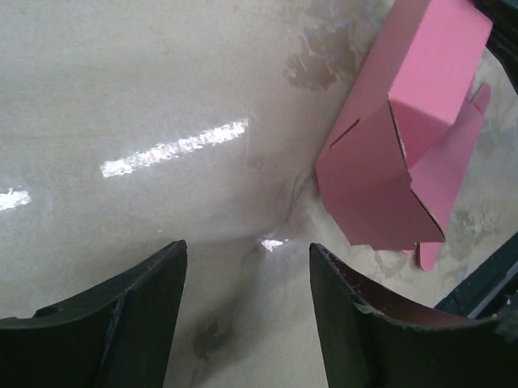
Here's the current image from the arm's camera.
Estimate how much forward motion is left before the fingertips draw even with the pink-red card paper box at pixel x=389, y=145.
5 mm

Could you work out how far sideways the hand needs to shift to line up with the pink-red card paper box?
52 mm to the right

